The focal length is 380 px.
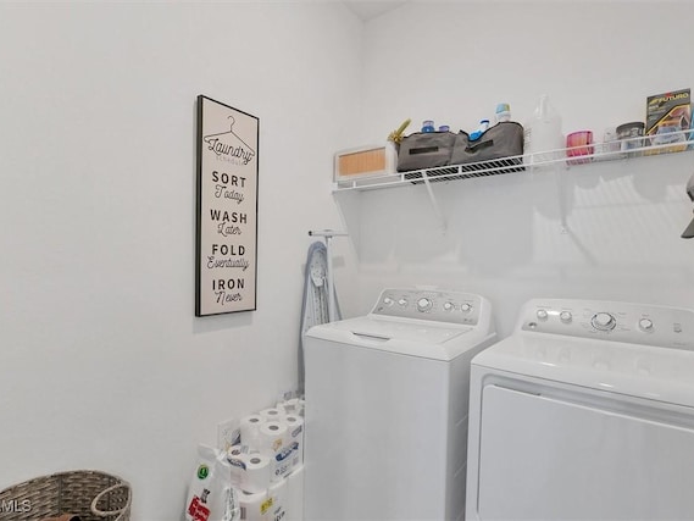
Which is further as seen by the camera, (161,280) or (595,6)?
(595,6)

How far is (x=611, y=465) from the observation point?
1000 mm

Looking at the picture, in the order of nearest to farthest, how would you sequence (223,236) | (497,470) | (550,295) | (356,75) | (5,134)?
(5,134), (497,470), (223,236), (550,295), (356,75)

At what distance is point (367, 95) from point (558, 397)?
2.01m

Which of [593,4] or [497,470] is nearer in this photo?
[497,470]

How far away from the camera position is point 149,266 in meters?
1.29

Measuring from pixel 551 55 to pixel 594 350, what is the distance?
137 centimetres

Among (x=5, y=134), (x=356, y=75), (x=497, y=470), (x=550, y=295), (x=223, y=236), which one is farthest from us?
(x=356, y=75)

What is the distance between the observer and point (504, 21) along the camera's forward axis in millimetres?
1923

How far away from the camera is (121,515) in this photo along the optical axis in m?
0.98

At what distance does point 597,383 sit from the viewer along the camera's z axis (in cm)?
104

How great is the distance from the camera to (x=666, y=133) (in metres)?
1.36

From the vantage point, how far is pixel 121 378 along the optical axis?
1219mm

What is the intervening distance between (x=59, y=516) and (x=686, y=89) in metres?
2.54

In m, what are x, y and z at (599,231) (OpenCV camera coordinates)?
(1.11, -0.13, 1.68)

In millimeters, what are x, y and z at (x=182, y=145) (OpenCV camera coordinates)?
(-611, -424, 1377)

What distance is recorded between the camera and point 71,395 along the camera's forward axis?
1.10m

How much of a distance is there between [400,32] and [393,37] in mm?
54

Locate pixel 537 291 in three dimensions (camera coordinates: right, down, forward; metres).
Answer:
(0.91, 0.15, 1.82)

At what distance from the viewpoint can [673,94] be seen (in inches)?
55.8

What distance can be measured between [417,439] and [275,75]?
5.51ft

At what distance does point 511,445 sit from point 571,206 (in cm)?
114
